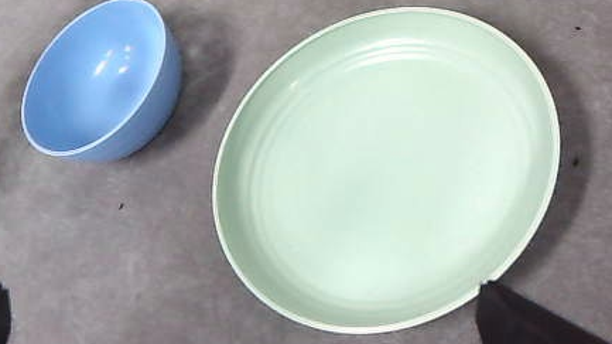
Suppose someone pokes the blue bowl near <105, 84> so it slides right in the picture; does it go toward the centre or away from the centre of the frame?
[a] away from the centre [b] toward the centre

[b]

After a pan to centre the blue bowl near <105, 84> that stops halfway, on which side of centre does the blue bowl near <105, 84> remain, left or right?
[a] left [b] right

[a]

